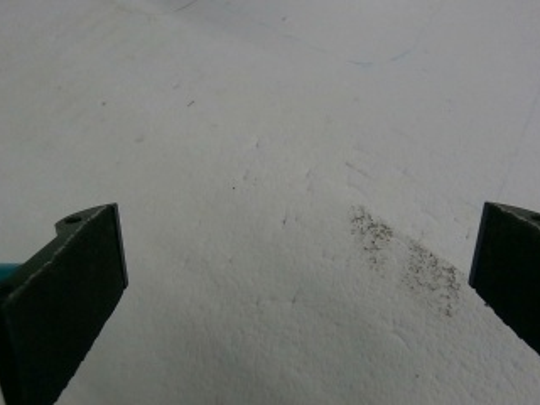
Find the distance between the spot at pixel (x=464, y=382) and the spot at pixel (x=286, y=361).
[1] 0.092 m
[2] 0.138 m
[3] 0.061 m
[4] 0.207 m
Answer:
3
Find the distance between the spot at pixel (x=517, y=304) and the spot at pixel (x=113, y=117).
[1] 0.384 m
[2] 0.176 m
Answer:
2
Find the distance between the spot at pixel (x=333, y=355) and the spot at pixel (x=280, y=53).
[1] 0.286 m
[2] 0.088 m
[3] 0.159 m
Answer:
3
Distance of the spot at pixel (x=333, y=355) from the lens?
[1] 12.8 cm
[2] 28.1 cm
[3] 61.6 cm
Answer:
1
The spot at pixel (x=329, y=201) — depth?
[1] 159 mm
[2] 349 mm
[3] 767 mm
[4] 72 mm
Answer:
1
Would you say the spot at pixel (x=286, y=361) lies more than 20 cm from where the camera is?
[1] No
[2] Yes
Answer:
1
